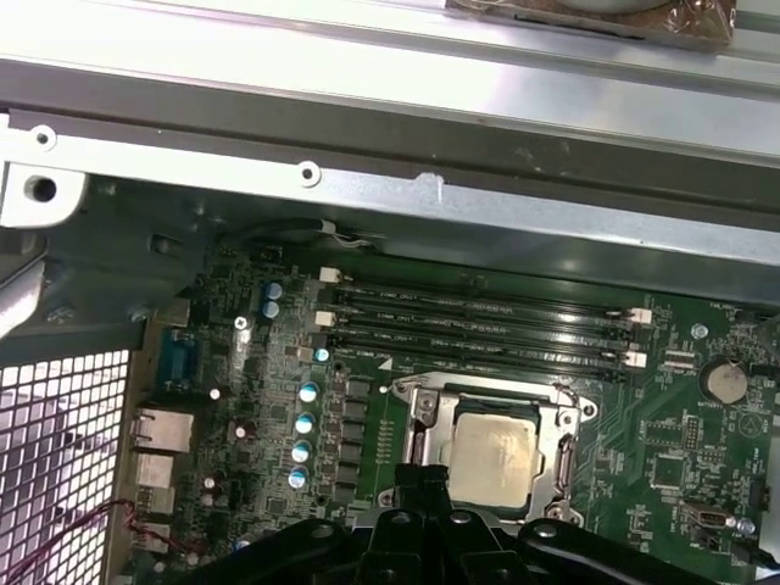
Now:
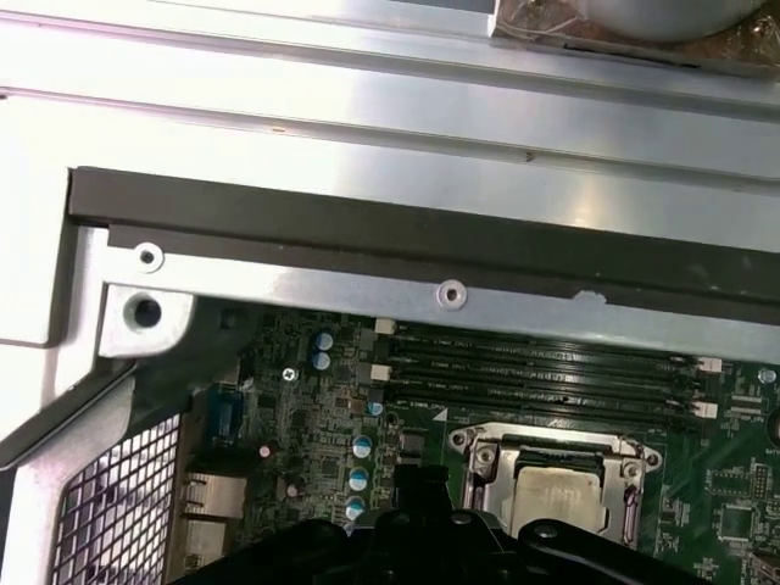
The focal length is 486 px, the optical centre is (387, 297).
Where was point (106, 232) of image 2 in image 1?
[7, 116]
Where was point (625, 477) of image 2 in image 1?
[561, 424]
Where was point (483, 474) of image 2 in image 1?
[424, 420]
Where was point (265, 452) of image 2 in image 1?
[215, 394]
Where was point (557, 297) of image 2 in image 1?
[401, 178]
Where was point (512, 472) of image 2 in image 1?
[451, 418]
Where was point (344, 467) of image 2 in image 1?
[293, 412]
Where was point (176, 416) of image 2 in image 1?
[125, 350]
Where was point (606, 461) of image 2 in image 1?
[542, 409]
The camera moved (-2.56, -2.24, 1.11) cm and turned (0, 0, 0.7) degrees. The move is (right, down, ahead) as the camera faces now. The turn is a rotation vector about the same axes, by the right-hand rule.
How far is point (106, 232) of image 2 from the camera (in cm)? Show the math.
Same point in image 1: (7, 116)
Lens distortion: small
With the camera's turn undone = (7, 116) rotated by (0, 0, -0.7) degrees = (5, 121)
Shift in y = 121 - 232 = -111 px
Pixels from centre = 121 - 297 = -176 px
Depth = (focal length × move down - pixels from centre × move ahead) / shift = (486 × (-2.24) - (-176) × 1.11) / (-111) = (-1088.64 - (-195.36)) / (-111) = -893.28 / (-111) = 8.0 cm
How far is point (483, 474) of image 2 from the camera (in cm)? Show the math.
Same point in image 1: (424, 420)
Lens distortion: small
With the camera's turn undone = (424, 420) rotated by (0, 0, -0.7) degrees = (425, 420)
Shift in x = 425 - 483 = -58 px
Pixels from centre = 425 - 387 = 38 px
Depth = (focal length × move right - pixels from centre × move ahead) / shift = (486 × (-2.56) - 38 × 1.11) / (-58) = (-1244.16 - 42.18) / (-58) = -1286.34 / (-58) = 22.2 cm
